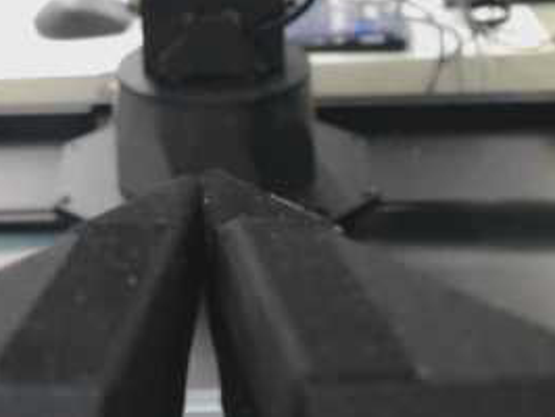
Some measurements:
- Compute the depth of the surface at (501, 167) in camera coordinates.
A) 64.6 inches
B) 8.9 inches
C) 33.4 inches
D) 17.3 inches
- C
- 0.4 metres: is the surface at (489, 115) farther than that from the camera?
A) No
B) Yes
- B
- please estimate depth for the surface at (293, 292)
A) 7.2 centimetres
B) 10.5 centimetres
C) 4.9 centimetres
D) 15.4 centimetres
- B
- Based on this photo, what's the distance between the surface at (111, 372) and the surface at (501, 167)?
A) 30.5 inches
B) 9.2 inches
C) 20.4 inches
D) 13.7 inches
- A
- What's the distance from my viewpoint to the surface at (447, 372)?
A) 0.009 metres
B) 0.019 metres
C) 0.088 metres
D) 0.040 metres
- C
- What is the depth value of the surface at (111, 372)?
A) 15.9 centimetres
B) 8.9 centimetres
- B
